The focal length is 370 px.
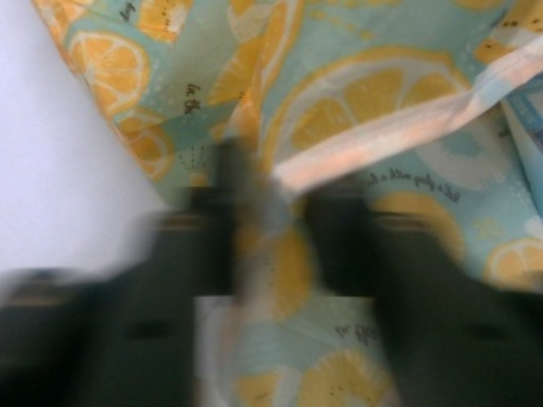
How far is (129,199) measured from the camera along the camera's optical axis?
17.9cm

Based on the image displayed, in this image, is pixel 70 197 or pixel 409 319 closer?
pixel 409 319

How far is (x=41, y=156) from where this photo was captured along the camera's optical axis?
0.185 metres

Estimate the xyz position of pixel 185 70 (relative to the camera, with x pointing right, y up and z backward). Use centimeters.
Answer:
(-3.9, 6.1, -16.6)

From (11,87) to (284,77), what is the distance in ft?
0.580

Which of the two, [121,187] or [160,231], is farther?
[121,187]

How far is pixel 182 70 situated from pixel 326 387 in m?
0.149

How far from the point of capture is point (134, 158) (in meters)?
0.175

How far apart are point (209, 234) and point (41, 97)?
17.7 centimetres

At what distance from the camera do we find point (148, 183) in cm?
18.2

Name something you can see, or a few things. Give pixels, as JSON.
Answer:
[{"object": "bag", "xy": [362, 111]}]

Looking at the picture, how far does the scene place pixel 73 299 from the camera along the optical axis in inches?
2.41

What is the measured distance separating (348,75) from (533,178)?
11.8 cm

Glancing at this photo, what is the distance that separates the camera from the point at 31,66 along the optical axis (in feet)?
0.669

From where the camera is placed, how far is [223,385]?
14.8cm

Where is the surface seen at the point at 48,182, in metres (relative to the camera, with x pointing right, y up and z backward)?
(-0.114, 0.011, -0.180)

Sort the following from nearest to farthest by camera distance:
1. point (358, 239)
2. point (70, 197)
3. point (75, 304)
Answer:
point (75, 304) < point (358, 239) < point (70, 197)

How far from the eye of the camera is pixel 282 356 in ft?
0.489
